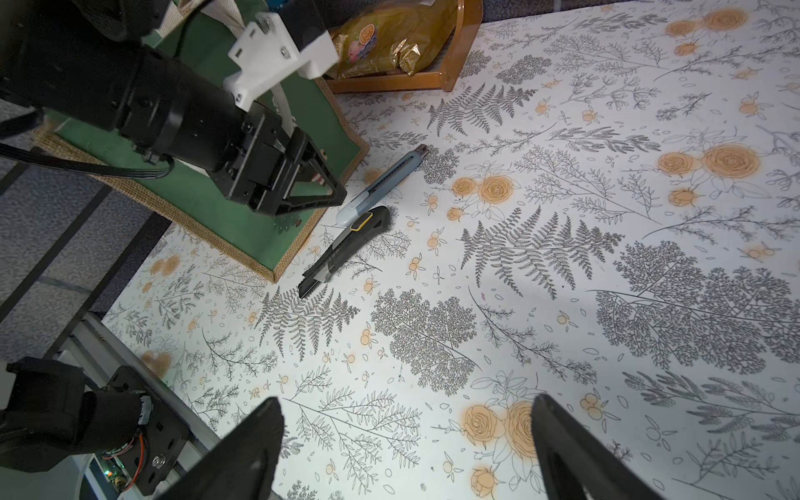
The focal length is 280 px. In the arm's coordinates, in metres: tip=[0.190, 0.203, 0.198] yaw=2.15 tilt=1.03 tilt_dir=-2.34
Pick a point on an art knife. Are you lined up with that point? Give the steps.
Art knife: pixel (409, 162)
Spot straight below the gripper: (477, 421)
Error right in the picture ≈ -0.057 m
Error up in the picture ≈ 0.300 m
Picture right, in the arm's axes = (cos(yaw), sin(yaw)) = (cos(2.15), sin(2.15)) = (-0.547, 0.837)
Picture up, in the arm's axes = (-sin(yaw), cos(yaw)) = (-0.837, -0.547)
Move = error right · picture right + error up · picture up = -0.057 · (-0.547, 0.837) + 0.300 · (-0.837, -0.547) = (-0.220, -0.212) m
Target = tip + move = (0.190, 0.203) + (-0.220, -0.212) = (-0.030, -0.009) m
Length of the move = √((-0.220)² + (-0.212)²) = 0.306 m
Lined up (within 0.02 m)? 0.306 ≥ 0.02, so no
